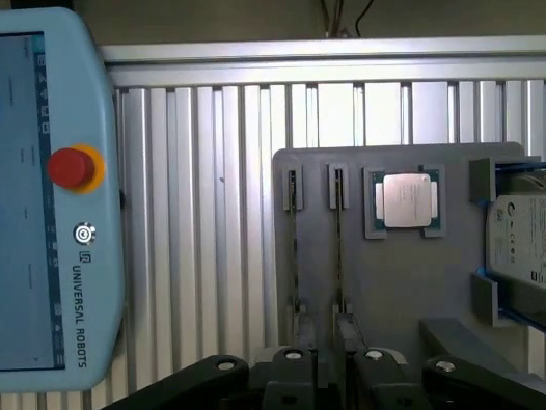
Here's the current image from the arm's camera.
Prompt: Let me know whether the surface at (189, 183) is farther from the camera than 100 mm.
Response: Yes

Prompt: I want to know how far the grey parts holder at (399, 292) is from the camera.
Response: 333 mm

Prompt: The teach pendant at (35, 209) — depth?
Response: 325 mm

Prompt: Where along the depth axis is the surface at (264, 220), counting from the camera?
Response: 351 mm

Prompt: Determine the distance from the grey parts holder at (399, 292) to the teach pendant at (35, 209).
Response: 297 mm

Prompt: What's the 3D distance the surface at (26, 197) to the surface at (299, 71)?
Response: 241 mm

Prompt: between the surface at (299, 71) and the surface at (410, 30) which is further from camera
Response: The surface at (410, 30)

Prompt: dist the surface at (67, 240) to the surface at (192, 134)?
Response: 129 mm

